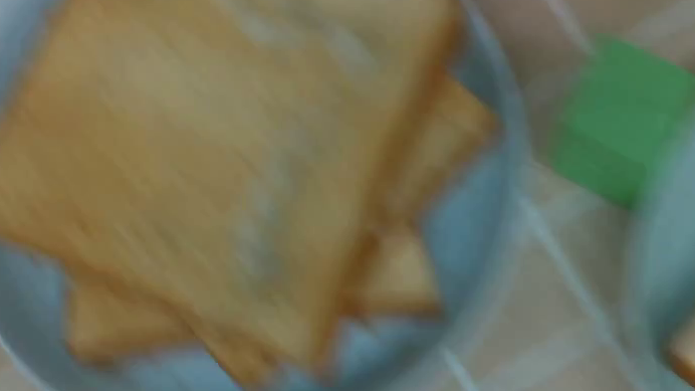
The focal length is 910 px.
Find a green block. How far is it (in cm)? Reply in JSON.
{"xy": [626, 114], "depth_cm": 29.3}
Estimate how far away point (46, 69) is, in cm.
27.3
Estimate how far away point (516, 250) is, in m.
0.318
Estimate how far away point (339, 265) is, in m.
0.255
